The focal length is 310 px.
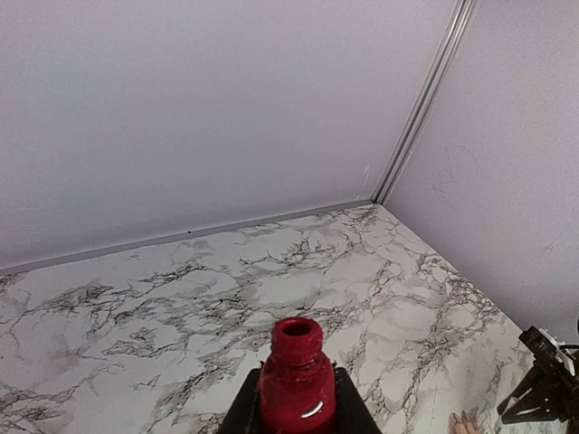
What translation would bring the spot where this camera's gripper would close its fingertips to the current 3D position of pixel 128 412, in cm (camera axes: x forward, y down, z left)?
(14.7, 14.2, 17.3)

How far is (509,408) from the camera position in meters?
0.277

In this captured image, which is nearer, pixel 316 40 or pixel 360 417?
pixel 360 417

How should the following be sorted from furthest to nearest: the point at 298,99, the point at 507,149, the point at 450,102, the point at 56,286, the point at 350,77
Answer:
1. the point at 450,102
2. the point at 507,149
3. the point at 350,77
4. the point at 298,99
5. the point at 56,286

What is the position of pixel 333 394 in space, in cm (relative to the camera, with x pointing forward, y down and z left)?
(7.0, 4.4, -1.0)

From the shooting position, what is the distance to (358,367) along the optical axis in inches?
14.80

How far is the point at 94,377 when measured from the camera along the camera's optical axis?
0.835 feet

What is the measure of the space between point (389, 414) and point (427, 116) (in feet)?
2.233

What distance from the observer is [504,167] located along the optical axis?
583 millimetres

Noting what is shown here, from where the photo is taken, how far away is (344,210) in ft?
2.348

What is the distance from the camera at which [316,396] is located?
0.219ft

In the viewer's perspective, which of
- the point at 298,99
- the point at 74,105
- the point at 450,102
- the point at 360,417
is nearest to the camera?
the point at 360,417

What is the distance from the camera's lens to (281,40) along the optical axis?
401mm

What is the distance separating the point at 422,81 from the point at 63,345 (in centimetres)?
86.3

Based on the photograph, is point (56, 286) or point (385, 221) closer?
point (56, 286)

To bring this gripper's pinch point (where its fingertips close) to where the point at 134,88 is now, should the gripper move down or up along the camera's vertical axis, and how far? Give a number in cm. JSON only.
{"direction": "up", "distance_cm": 22.2}

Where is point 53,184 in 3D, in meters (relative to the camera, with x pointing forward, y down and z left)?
(0.318, -0.051, 0.322)

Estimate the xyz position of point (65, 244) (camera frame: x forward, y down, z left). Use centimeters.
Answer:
(37.2, 3.3, 34.7)

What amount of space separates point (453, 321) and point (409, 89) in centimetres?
52.6

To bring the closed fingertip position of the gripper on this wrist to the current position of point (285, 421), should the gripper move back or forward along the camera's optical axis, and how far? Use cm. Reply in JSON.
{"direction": "back", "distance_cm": 3.0}

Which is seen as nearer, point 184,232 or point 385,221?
point 184,232

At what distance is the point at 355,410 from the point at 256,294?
37.9cm

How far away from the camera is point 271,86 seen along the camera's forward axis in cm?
44.4

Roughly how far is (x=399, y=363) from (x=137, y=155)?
0.477m

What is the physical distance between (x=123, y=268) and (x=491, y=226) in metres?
0.757

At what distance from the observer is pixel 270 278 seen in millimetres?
471

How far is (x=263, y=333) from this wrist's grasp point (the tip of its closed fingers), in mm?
307
